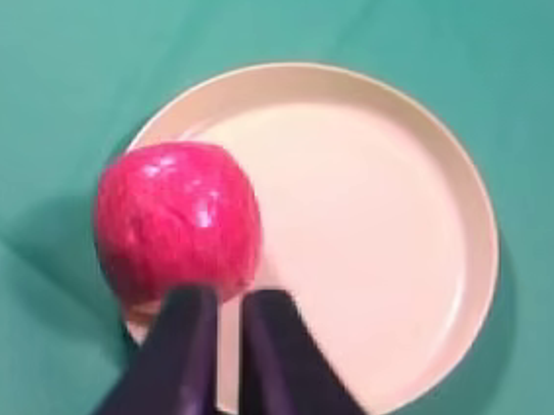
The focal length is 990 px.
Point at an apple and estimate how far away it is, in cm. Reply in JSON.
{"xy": [177, 222], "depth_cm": 40.1}
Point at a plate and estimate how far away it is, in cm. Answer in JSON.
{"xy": [380, 222], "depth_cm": 48.0}
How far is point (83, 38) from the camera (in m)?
0.541
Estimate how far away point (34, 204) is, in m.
0.488
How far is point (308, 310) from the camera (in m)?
0.457
